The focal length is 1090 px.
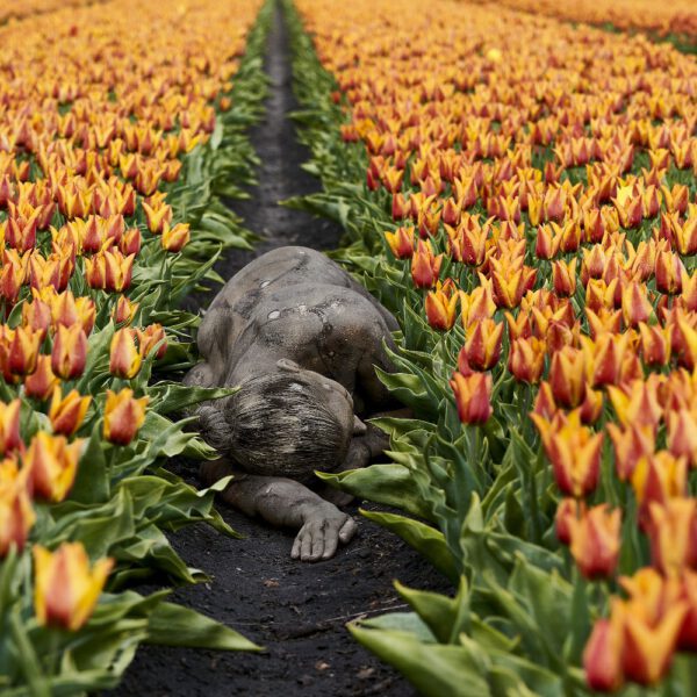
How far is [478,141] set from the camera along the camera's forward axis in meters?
6.44

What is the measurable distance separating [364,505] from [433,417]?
0.47 meters

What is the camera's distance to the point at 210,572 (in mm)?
3750

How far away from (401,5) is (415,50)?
1077 centimetres

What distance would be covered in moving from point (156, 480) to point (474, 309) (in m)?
1.13

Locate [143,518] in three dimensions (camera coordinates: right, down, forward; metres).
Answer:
(-0.57, 0.48, 3.04)

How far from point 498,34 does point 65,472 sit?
1568cm

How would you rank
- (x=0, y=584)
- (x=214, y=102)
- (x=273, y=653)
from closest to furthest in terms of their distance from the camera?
(x=0, y=584) → (x=273, y=653) → (x=214, y=102)

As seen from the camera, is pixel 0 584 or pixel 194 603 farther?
pixel 194 603

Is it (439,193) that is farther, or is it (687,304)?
(439,193)

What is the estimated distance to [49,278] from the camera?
3639 millimetres

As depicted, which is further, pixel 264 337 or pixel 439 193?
pixel 439 193

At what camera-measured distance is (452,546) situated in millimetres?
2996

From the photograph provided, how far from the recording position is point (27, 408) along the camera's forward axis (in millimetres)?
2973

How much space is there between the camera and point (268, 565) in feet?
12.6

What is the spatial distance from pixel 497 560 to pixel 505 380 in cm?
110

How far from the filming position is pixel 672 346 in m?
2.93

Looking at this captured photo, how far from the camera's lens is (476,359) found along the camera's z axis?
3086 millimetres

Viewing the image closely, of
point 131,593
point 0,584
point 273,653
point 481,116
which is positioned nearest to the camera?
point 0,584

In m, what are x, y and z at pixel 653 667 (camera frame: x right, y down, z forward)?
(0.47, 0.49, 1.68)

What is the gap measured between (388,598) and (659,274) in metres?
1.38

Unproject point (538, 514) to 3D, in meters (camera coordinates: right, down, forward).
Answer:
(0.48, 0.41, 2.72)

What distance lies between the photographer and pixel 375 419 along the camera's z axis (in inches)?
164
